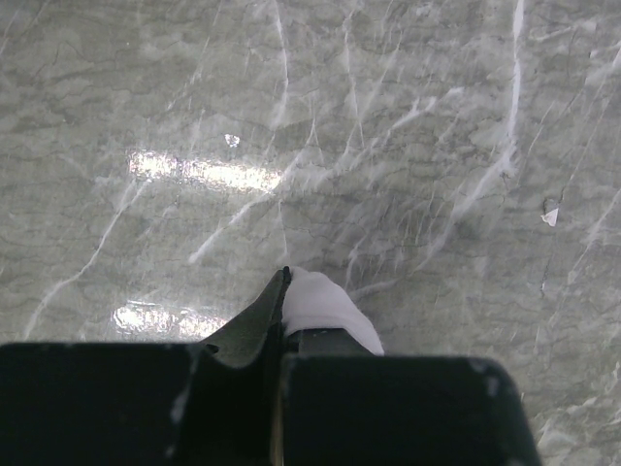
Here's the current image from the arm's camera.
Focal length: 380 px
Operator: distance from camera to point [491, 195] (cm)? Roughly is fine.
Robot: The depth is 20 cm.
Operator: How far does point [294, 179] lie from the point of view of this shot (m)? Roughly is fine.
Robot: Depth: 0.20 m.
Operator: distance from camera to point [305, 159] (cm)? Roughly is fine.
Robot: I'd estimate 20 cm.
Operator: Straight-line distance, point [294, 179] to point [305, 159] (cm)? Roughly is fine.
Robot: Around 1 cm, point to point.
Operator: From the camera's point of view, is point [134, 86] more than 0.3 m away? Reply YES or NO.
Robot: NO
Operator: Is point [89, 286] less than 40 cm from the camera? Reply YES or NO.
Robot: YES
